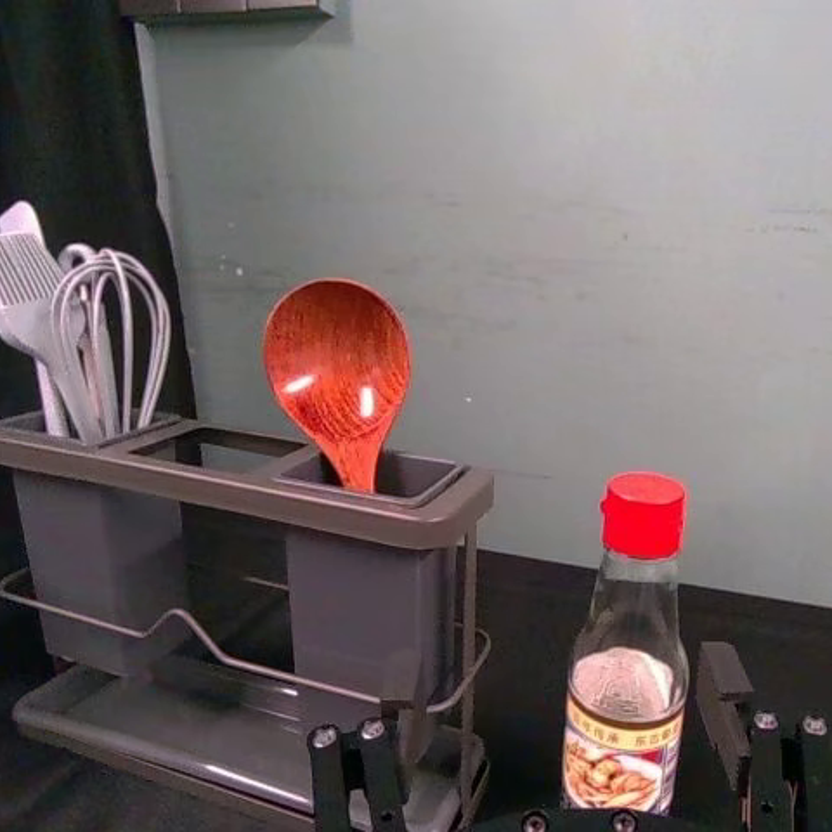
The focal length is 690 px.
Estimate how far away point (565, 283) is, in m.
0.785
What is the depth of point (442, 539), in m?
0.240
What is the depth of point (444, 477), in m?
0.269
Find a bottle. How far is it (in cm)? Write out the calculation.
Location: (626, 675)
Edge pixels: (578, 637), (683, 647)
Size in the image = √((683 − 578)² + (647 − 637)²) = 105 px
True size ≈ 3.9 cm
Depth = focal length × true size / size in the image = 690 × 3.9 / 105 = 25.6 cm
